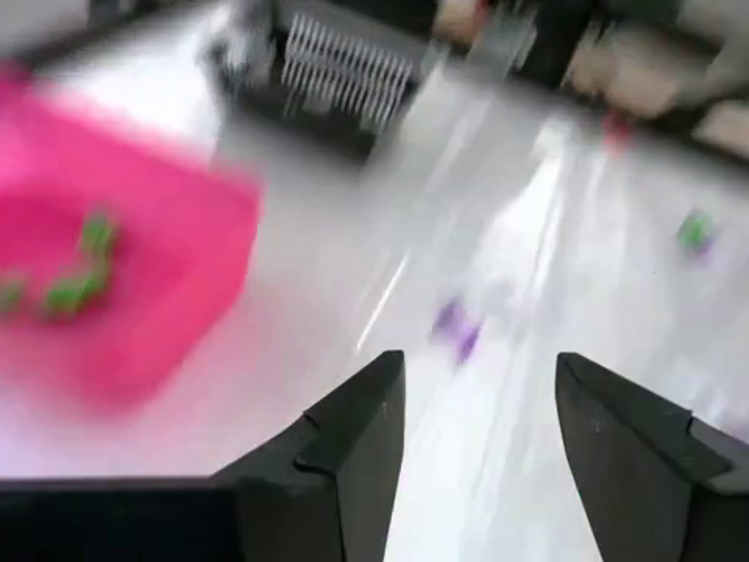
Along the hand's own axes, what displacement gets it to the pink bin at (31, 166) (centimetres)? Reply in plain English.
Move the gripper 25.7 centimetres left, 2.0 centimetres up and 21.2 centimetres forward.
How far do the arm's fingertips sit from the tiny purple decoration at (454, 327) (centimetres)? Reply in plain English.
roughly 21.7 centimetres
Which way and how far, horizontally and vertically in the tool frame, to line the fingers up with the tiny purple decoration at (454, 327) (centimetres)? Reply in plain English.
In the gripper's frame, pointing the fingers straight at the tiny purple decoration at (454, 327) calls for a shift of 0.1 centimetres right and 8.1 centimetres down.
